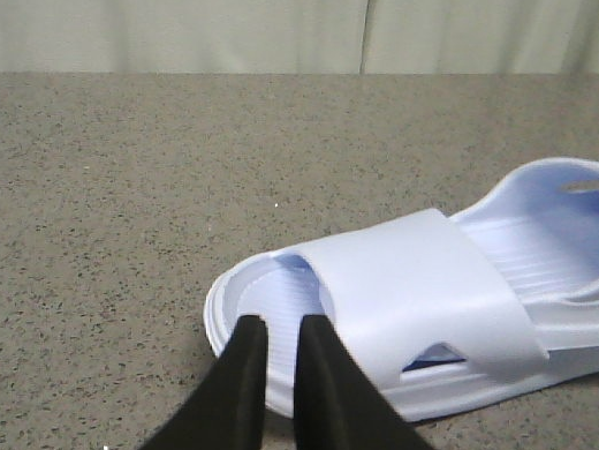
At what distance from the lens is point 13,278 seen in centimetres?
29.9

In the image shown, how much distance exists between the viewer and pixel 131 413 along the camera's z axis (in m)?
0.242

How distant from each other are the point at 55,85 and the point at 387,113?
307 mm

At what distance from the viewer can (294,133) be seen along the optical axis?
48.0 cm

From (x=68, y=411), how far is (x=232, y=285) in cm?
8.4

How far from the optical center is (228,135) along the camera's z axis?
46.3cm

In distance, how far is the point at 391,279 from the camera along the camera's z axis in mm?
248

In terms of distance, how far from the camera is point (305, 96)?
55.3cm

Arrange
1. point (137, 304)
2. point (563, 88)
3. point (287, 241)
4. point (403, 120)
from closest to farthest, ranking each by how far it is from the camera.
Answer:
point (137, 304) < point (287, 241) < point (403, 120) < point (563, 88)

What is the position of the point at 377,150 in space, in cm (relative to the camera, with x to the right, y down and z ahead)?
(6.5, -6.2, 47.0)

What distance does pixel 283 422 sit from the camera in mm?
246

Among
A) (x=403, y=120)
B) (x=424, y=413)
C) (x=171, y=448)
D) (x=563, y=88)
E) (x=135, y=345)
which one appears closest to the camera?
(x=171, y=448)

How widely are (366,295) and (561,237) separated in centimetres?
12.7

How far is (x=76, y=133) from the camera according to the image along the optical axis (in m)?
0.438

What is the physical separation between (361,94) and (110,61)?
250 mm

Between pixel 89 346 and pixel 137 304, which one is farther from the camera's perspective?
pixel 137 304

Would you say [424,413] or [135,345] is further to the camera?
[135,345]

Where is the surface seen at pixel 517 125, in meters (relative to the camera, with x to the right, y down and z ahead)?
(0.209, -0.096, 0.547)

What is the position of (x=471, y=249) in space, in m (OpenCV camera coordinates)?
(0.078, 0.011, 0.262)

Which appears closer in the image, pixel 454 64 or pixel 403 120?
pixel 403 120

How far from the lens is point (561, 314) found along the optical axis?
0.253 metres

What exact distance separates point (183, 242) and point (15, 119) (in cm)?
21.1

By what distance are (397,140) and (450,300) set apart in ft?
0.895
